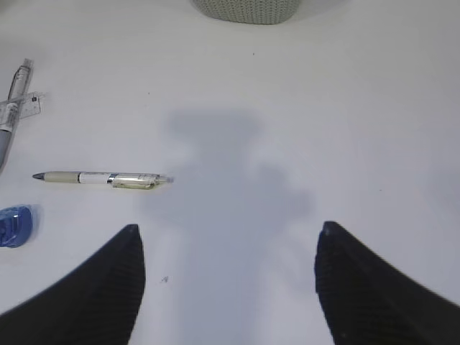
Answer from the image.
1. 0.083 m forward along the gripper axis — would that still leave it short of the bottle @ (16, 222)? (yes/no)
Yes.
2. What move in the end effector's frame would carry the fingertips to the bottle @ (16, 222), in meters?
Move the gripper 0.209 m left, 0.133 m down and 0.206 m forward.
